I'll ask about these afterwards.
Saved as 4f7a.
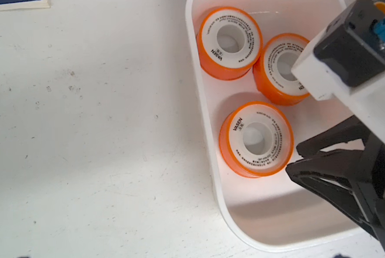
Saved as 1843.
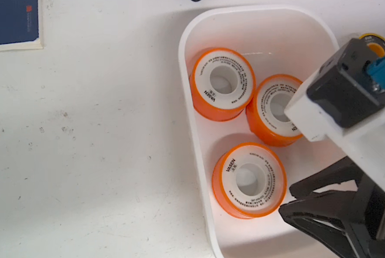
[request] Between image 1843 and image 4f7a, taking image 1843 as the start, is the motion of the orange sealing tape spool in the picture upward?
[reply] yes
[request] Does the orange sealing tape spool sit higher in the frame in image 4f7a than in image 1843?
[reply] yes
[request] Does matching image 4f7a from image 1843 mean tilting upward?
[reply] no
